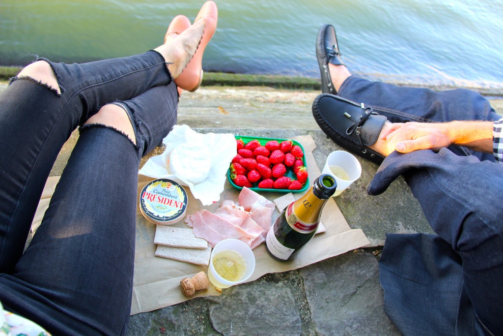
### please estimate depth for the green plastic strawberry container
30.4 in

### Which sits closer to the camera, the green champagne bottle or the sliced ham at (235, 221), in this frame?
the green champagne bottle

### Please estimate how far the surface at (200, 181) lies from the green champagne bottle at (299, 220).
8.9 in

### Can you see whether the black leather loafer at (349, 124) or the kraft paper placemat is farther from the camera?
the black leather loafer

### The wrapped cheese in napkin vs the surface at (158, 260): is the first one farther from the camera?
yes

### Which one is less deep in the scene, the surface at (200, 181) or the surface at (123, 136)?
the surface at (123, 136)

